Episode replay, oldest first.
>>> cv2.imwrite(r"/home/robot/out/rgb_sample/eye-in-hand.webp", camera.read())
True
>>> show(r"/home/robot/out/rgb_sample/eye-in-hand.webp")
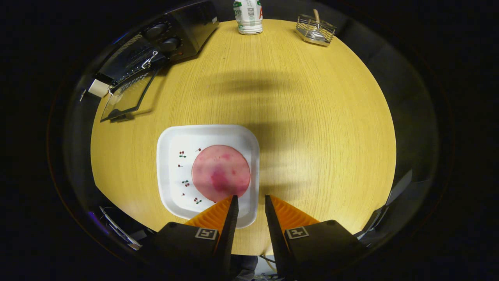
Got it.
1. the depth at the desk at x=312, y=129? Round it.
About 17 cm.
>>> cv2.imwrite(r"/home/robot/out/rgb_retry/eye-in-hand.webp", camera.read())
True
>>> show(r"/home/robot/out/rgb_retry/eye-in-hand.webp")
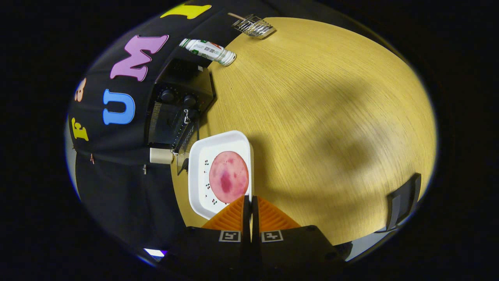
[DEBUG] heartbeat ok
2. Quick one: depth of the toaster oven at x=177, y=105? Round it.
About 30 cm.
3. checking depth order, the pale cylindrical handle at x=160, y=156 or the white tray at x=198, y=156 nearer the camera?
The white tray.
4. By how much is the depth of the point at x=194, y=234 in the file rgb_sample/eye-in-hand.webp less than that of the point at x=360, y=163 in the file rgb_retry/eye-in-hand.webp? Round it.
6 cm.
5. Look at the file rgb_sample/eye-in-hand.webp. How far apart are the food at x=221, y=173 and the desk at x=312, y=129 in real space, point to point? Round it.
About 15 cm.
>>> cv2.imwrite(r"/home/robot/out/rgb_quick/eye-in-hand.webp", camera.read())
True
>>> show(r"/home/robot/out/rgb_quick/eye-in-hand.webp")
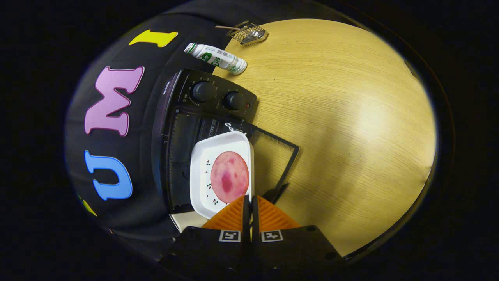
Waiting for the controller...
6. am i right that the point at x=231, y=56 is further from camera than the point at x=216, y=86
Yes.
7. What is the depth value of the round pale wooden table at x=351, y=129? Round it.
About 17 cm.
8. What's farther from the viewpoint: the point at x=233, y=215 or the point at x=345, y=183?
The point at x=345, y=183.
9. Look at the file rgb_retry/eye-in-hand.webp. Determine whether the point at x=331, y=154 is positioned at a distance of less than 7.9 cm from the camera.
No.
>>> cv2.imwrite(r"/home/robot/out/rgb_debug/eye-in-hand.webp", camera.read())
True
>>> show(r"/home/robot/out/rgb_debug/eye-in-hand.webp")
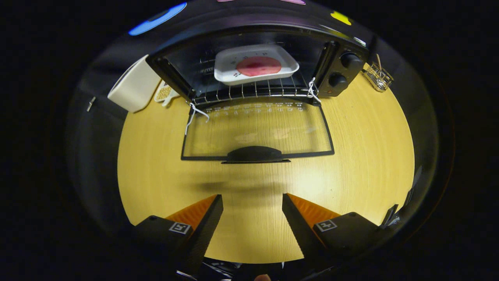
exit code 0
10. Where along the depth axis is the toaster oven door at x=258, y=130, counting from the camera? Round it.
About 25 cm.
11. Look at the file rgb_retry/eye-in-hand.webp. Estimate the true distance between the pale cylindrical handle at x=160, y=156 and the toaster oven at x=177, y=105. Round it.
About 50 cm.
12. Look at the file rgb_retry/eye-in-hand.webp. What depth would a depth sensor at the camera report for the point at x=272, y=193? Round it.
About 21 cm.
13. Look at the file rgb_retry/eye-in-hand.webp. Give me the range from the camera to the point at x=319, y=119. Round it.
About 16 cm.
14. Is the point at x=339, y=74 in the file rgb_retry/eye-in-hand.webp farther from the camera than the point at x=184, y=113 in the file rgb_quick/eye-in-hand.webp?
No.
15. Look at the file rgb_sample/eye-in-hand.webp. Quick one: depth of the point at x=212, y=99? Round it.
About 19 cm.
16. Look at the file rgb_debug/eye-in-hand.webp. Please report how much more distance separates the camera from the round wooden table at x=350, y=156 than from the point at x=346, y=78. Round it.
About 6 cm.
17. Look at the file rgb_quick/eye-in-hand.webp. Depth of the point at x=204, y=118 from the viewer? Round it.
About 22 cm.
